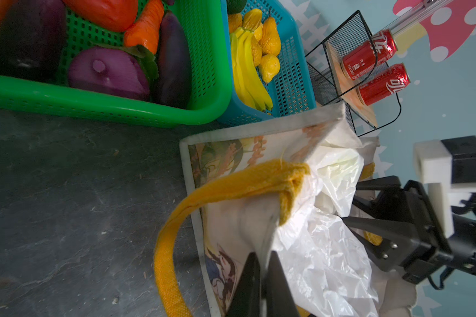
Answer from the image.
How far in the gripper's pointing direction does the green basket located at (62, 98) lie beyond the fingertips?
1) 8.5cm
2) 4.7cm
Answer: 1
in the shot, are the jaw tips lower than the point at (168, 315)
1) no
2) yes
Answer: 1
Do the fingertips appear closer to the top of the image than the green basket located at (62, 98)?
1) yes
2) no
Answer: 2
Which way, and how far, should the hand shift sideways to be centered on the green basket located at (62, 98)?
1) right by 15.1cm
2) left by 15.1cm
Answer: 2
